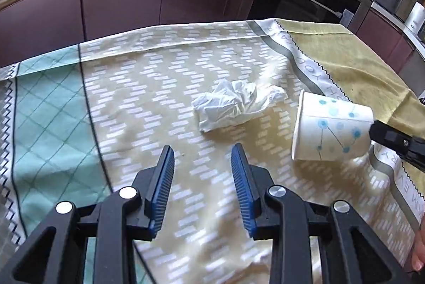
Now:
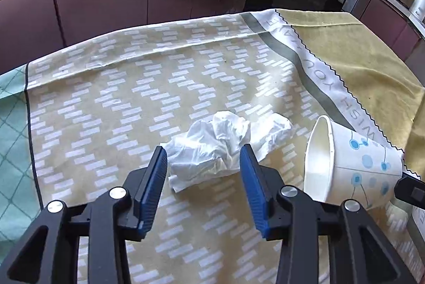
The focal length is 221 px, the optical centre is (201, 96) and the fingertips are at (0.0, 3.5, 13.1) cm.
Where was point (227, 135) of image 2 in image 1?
[241, 91]
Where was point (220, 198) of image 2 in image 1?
[236, 139]
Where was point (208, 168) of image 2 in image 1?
[229, 112]
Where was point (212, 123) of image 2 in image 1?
[231, 83]
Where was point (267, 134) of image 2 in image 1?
[268, 94]
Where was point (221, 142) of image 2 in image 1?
[237, 95]
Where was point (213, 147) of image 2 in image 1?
[233, 97]
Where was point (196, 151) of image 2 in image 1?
[221, 99]
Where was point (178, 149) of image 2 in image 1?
[208, 98]
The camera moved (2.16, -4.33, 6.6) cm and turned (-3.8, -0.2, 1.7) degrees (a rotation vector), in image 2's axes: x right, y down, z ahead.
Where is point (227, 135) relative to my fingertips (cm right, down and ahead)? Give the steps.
In image 1: (241, 91)
Lens distortion: small
With the camera's turn undone = (241, 91) rotated by (3.8, 0.2, -1.7) degrees = (242, 75)
Shift in y = 75 - 135 = -60 px
Pixels from centre = 75 - 96 = -21 px
Depth = (focal length * move down - pixels from centre * move ahead) / shift = (221 * (-4.33) - (-21) * 6.6) / (-60) = (-956.93 - (-138.6)) / (-60) = -818.33 / (-60) = 13.6 cm
Right of the camera = (x - centre x) * depth / focal length = (227 - 201) * 13.6 / 221 = 1.6 cm
Down from the camera = (y - centre y) * depth / focal length = (135 - 96) * 13.6 / 221 = 2.4 cm
Offset = (right, down, depth) - fingertips = (1.6, 2.4, 13.6) - (0.0, 3.5, 13.1) = (1.6, -1.1, 0.5) cm
Is that point where the fingertips would close? maybe
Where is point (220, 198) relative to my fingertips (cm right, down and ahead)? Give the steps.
In image 1: (236, 139)
Lens distortion: too large to triangulate
Estimated depth ~ 13.9 cm
Right of the camera ~ 1.3 cm
Down from the camera ~ 7.0 cm
Offset = (right, down, depth) - fingertips = (1.3, 7.0, 13.9) - (0.0, 3.5, 13.1) = (1.3, 3.5, 0.8) cm
Is that point where the fingertips would close? no
